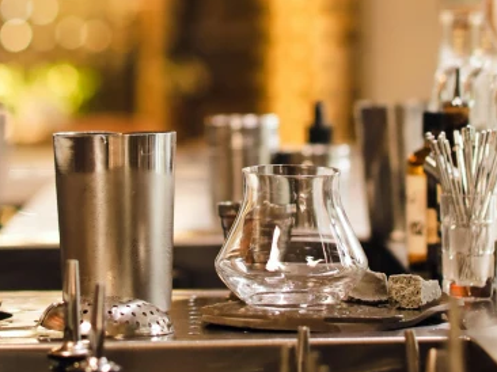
| line length the glass tumbler at pixel (291,239) to the small bottle with dropper at pixel (429,190) | 0.217 metres |
| farther item, the point at (314,253) vs the small bottle with dropper at pixel (429,190) | The small bottle with dropper at pixel (429,190) |
| measured depth of the glass tumbler at pixel (291,239) | 1.181 metres |
